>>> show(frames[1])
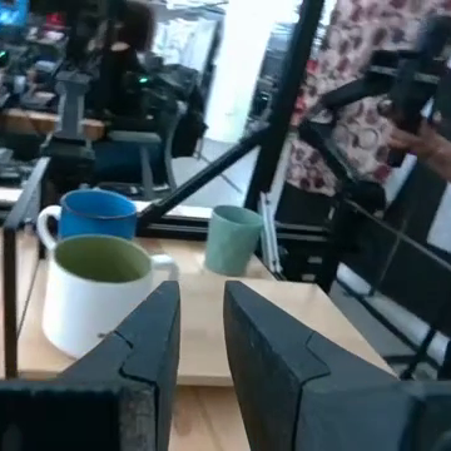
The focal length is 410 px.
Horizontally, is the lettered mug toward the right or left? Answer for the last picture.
left

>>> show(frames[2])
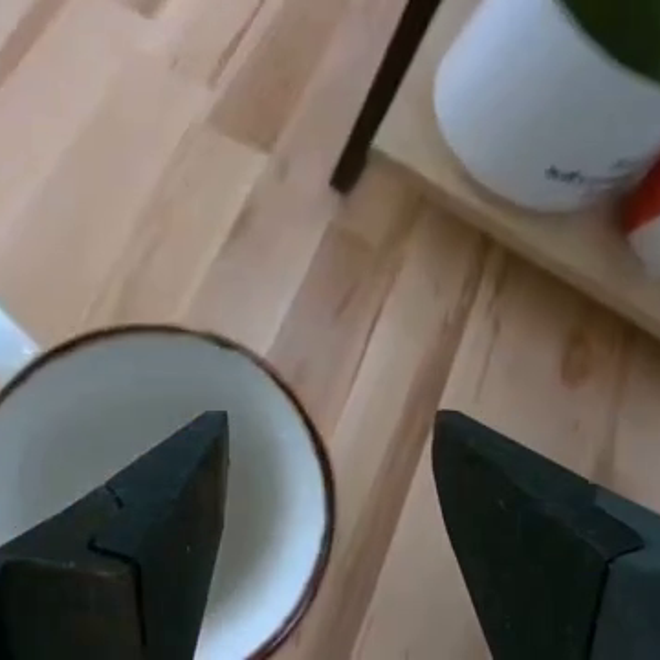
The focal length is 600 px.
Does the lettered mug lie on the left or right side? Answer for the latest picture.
right

